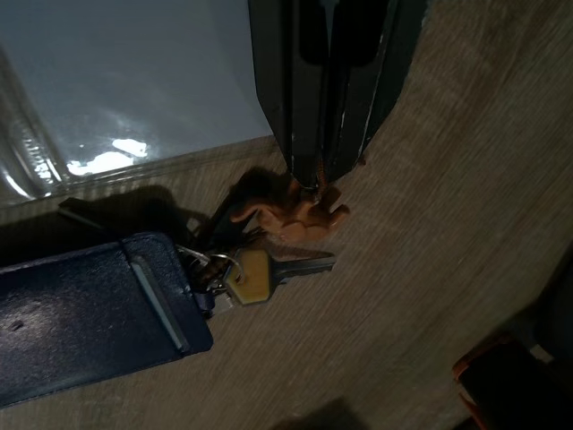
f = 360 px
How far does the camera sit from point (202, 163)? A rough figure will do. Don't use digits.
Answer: One hundred thirteen millimetres.
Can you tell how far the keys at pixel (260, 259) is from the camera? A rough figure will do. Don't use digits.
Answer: One hundred thirty-three millimetres.
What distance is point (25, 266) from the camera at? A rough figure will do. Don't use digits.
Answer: One hundred six millimetres.
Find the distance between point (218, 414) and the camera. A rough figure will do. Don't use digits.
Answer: Two hundred eleven millimetres.
